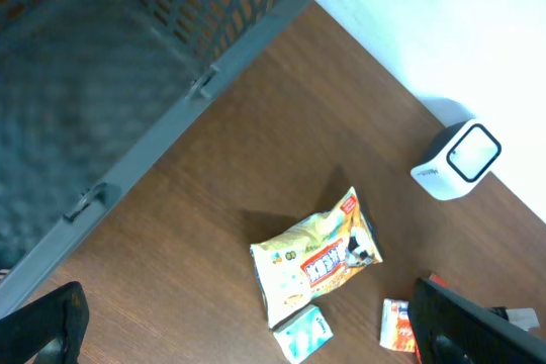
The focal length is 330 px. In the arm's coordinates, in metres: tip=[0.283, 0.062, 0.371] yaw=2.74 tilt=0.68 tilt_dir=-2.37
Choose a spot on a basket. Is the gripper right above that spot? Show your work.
Basket: at (73, 82)
Spot straight below the gripper: (167, 247)
Offset right in the image ≈ -0.132 m
Offset up in the image ≈ 0.212 m
Image right, in the arm's axes = (cos(yaw), sin(yaw)) = (cos(2.74), sin(2.74)) = (-0.920, 0.391)
Image up, in the arm's axes = (-sin(yaw), cos(yaw)) = (-0.391, -0.920)
Move = offset right · image right + offset up · image up = -0.132 · (-0.920, 0.391) + 0.212 · (-0.391, -0.920) = (0.039, -0.247) m
Target = tip + move = (0.283, 0.062) + (0.039, -0.247) = (0.322, -0.185) m
Distance to move = √(0.039² + (-0.247)²) = 0.250 m
Lined up (within 0.02 m)? 0.250 ≥ 0.02, so no
